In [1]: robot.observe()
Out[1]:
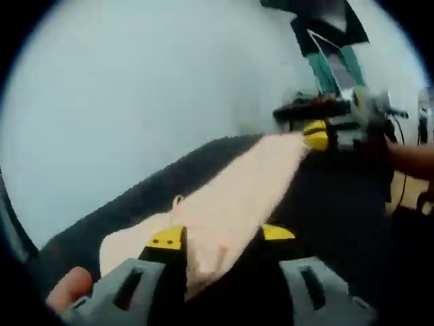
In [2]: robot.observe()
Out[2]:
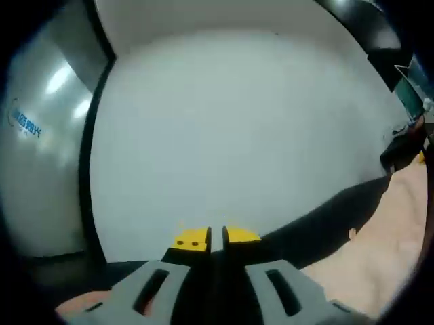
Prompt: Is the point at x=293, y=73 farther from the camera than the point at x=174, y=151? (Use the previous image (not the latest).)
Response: yep

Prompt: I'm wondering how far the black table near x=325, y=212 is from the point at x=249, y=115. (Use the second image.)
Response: about 52.6 centimeters

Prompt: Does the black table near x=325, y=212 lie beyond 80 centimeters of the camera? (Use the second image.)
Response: nope

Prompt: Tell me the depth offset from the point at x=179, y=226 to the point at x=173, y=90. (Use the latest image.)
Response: about 18.6 centimeters

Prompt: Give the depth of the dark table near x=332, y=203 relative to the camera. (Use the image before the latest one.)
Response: about 15.1 centimeters

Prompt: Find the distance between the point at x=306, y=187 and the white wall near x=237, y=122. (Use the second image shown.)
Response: about 42.1 centimeters

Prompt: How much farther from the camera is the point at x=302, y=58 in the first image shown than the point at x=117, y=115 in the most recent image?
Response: 84.7 centimeters

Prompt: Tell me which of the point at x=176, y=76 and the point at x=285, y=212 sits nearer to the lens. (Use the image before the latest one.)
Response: the point at x=285, y=212

